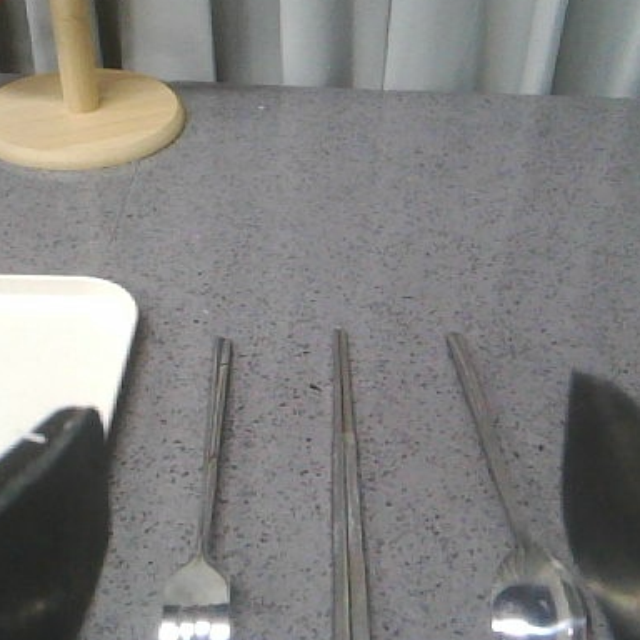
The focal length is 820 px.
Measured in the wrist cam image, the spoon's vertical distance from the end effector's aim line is 172 mm down.
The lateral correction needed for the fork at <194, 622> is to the left.
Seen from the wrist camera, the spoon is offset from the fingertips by 77 mm to the right.
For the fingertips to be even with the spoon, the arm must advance 151 mm.
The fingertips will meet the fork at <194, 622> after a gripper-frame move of 50 mm to the left, 157 mm down and 125 mm forward.
